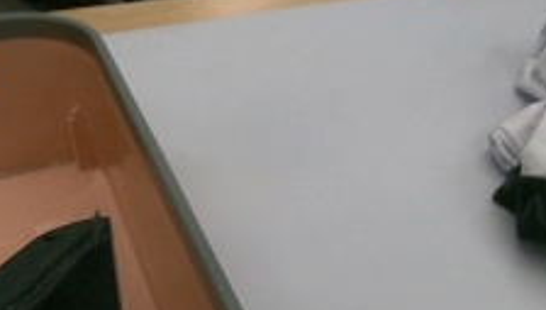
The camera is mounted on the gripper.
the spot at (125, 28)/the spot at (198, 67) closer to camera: The spot at (198, 67).
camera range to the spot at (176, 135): 348 mm.
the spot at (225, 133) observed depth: 353 mm.
